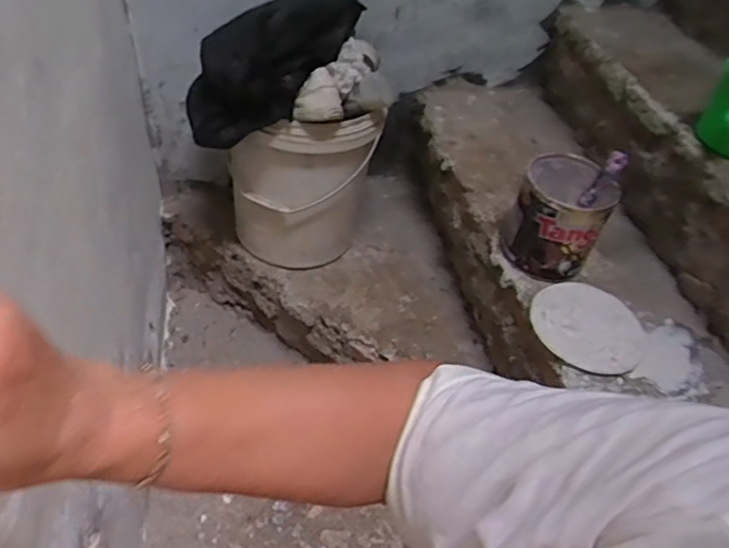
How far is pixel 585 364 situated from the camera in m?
0.856

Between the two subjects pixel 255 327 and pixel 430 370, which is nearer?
pixel 430 370

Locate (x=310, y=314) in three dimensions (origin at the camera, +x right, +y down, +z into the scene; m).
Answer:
(-0.104, 0.077, 1.149)

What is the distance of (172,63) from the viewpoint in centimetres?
113.5

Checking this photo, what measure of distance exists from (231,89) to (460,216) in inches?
18.91

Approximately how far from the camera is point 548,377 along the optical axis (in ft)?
2.935

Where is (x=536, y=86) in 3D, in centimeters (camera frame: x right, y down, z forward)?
(37.1, -40.4, 130.0)

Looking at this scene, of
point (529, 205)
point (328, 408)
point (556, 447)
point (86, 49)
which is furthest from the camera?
point (529, 205)

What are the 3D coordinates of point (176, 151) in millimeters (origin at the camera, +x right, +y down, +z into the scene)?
(-397, -259, 1271)

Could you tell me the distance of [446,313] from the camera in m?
1.179

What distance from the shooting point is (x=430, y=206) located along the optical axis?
134.9 cm

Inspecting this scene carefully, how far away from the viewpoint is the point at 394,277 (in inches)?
48.26

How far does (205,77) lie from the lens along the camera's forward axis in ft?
2.978

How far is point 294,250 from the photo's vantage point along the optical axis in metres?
1.204

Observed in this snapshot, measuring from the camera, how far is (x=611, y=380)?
855 mm

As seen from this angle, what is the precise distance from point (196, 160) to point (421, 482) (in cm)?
110.8

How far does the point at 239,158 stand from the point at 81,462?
85.6 cm

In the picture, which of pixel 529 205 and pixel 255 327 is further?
pixel 255 327

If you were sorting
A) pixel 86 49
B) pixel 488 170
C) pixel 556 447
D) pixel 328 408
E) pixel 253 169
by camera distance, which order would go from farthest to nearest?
pixel 488 170 → pixel 253 169 → pixel 86 49 → pixel 328 408 → pixel 556 447

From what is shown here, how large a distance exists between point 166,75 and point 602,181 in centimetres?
81.2

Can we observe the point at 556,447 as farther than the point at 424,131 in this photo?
No

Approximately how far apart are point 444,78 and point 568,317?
63.5cm

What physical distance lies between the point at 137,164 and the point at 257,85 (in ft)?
1.210
